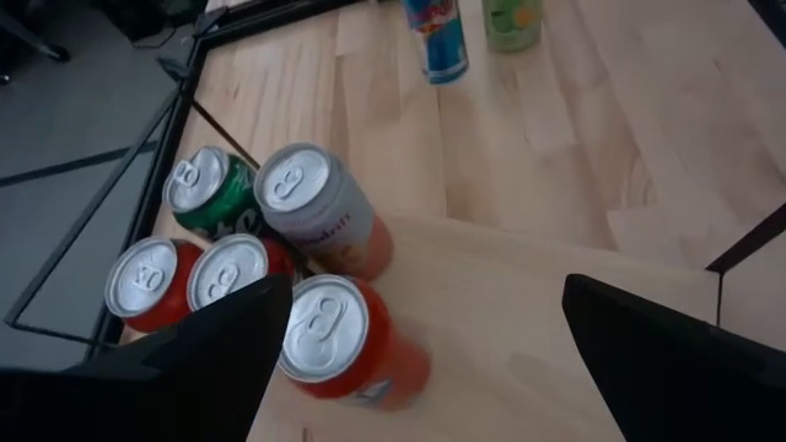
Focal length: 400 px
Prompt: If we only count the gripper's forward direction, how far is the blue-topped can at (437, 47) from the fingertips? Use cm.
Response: 36.1

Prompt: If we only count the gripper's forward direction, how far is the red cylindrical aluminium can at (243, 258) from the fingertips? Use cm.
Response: 12.3

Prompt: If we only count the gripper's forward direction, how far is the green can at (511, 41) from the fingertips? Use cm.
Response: 41.5

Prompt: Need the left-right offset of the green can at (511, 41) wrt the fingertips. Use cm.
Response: 12.5 right

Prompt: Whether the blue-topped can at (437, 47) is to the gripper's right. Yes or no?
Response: Yes

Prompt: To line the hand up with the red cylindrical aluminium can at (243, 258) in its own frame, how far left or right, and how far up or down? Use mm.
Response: 103 left; 46 down

